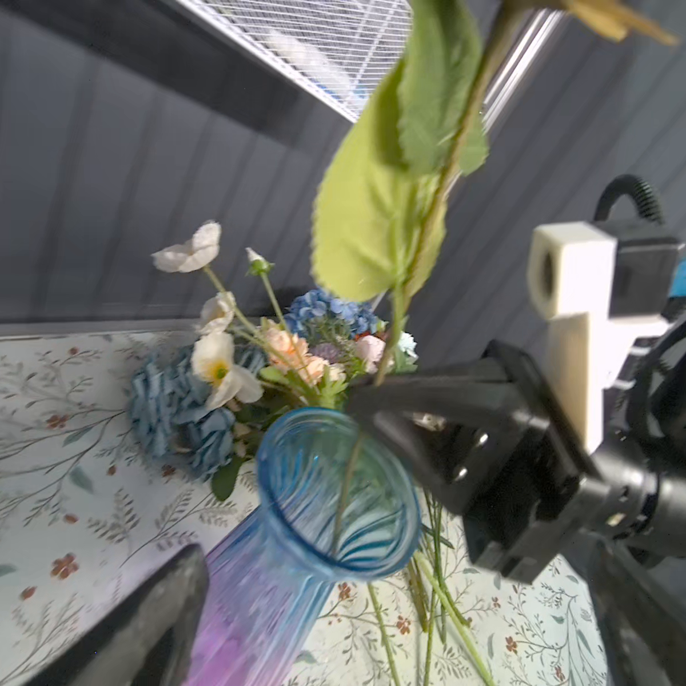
Left or right: which way does the vase at (278, 601) travel to reach the green stem at (385, 641) in this shot?

right

hey, quick one: if someone slid the green stem at (385, 641) over to the vase at (278, 601), would it be getting closer to the camera or farther from it?

closer

gripper needs to close in on the green stem at (385, 641) — up or down in the frame?

down

